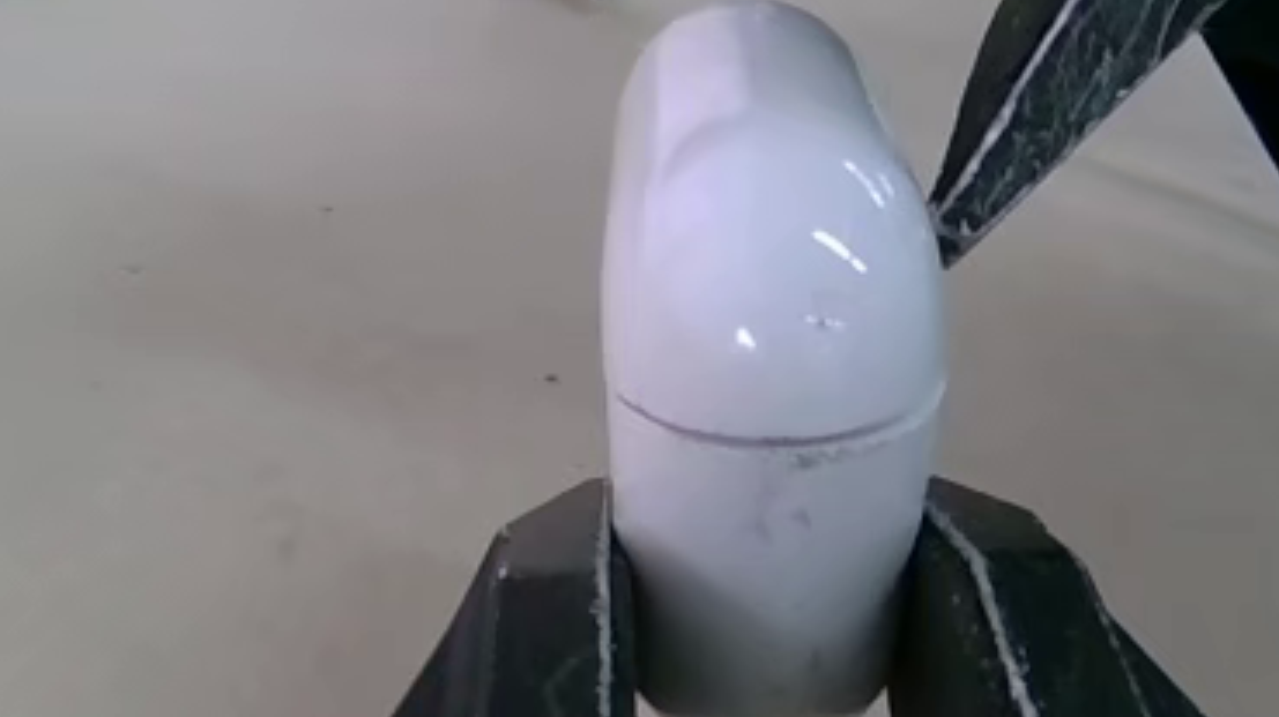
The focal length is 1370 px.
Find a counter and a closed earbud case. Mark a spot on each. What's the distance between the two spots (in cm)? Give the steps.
Counter: pixel (57, 510), depth ≈ 15.7 cm
Closed earbud case: pixel (767, 296), depth ≈ 7.3 cm
Gap across the image ≈ 7.6 cm
Depth gap = 15.7 - 7.3 = 8.4 cm
Total distance = sqrt(gap across the image^2 + depth gap^2) = sqrt(7.6^2 + 8.4^2) = 11.3 cm
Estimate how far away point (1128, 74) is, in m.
0.093
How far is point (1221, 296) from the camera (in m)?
0.267
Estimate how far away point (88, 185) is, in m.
0.211
